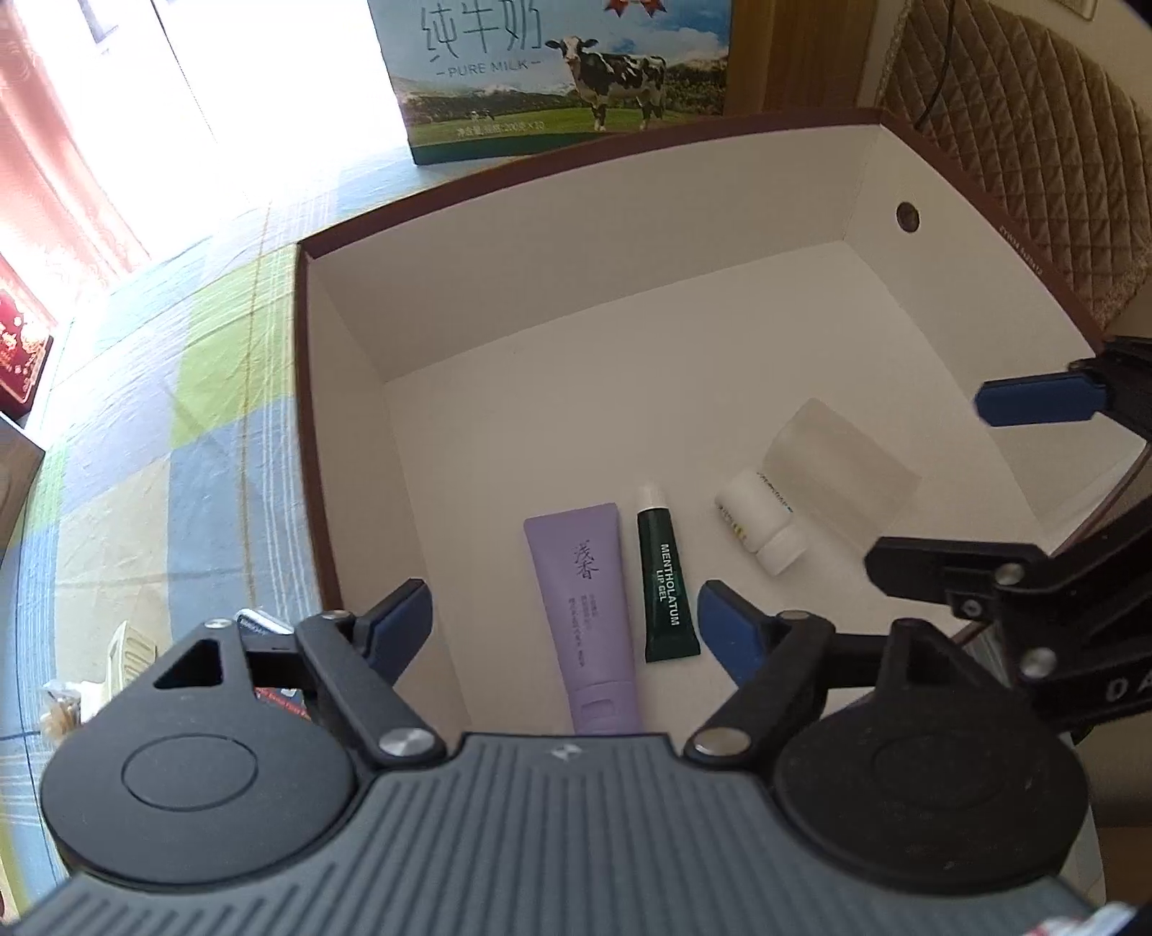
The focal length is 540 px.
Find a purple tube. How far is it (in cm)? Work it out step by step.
Location: (574, 547)
Edges: (550, 626), (627, 617)
Span in pixels = sqrt((627 - 550)^2 + (626 - 617)^2) = 78 px
Actual span: about 3.4 cm
Distance from the camera = focal length * actual span / span in pixels = 540 * 3.4 / 78 = 23.5 cm
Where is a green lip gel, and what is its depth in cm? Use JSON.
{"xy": [669, 638], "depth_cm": 22.8}
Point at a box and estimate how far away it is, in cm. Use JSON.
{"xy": [486, 76], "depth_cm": 34.6}
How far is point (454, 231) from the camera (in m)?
0.236
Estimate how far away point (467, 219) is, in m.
0.233
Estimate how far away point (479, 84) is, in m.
0.353
